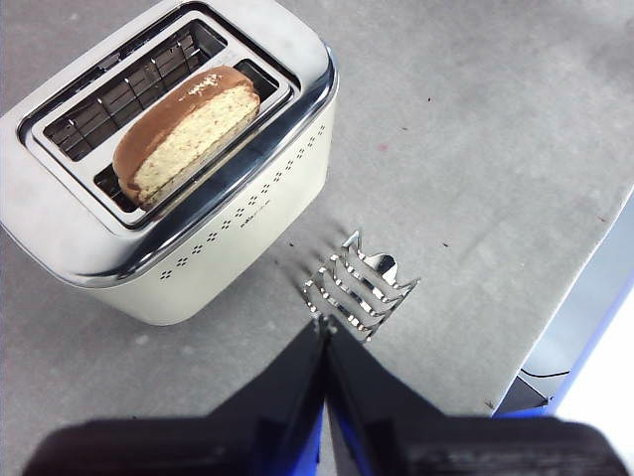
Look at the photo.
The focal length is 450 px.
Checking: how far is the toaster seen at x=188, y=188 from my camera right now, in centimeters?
~29.8 centimeters.

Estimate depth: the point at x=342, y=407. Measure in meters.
~0.092 meters.

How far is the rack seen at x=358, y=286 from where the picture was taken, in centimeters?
~46.7 centimeters.

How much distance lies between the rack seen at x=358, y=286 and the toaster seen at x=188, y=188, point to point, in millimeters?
~228 millimeters.

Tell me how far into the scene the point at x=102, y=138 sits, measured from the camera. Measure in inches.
~13.7 inches.

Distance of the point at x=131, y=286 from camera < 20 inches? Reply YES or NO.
YES.

